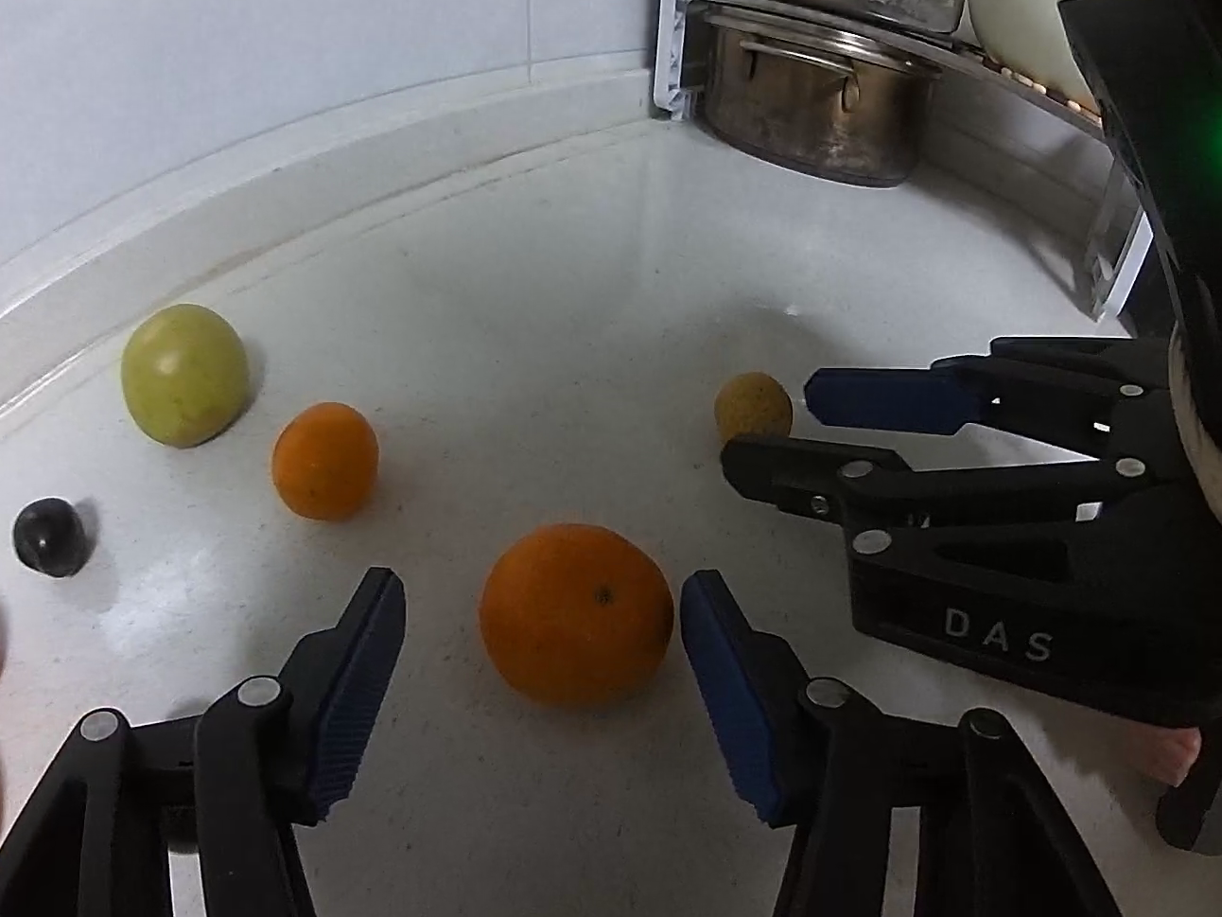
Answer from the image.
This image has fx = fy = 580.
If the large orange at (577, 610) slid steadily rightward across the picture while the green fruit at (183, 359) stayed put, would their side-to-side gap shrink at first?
No
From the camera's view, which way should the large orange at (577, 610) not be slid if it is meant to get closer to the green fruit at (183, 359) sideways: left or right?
Right
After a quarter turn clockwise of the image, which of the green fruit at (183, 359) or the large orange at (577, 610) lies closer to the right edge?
The green fruit
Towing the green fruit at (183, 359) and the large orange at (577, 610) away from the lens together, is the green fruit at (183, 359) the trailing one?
No
